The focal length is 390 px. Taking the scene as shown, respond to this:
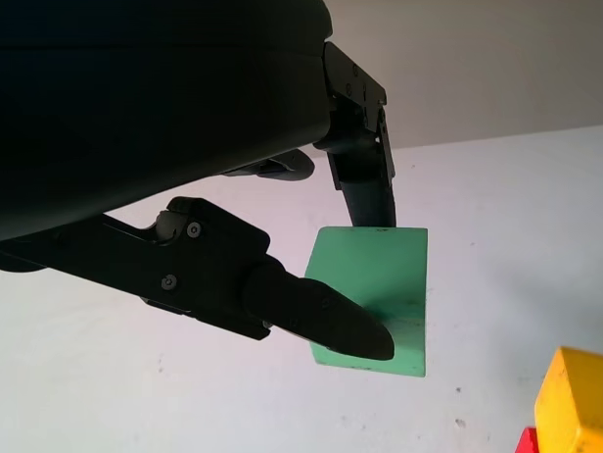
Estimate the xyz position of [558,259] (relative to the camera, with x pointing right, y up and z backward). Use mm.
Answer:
(277, -35, -414)

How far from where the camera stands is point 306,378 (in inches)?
11.73

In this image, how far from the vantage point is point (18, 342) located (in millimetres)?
350

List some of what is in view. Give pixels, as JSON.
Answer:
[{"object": "green block", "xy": [376, 297]}, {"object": "yellow block", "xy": [575, 401]}]

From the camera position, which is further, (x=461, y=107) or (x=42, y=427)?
(x=461, y=107)

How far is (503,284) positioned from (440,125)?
0.312m

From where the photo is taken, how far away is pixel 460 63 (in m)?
0.549

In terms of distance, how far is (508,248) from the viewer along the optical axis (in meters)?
0.431

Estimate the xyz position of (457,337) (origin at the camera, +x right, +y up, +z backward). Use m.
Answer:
(0.132, -0.094, -0.327)

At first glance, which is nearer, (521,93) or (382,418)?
(382,418)

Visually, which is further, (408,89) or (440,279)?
(408,89)

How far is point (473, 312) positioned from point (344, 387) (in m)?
0.146

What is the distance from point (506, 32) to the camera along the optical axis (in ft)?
1.762

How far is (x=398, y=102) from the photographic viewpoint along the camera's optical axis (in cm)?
56.9

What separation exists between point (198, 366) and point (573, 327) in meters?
0.320

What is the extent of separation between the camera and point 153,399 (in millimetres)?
289

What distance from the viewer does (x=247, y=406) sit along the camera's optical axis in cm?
28.0

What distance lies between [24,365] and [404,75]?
0.554 m
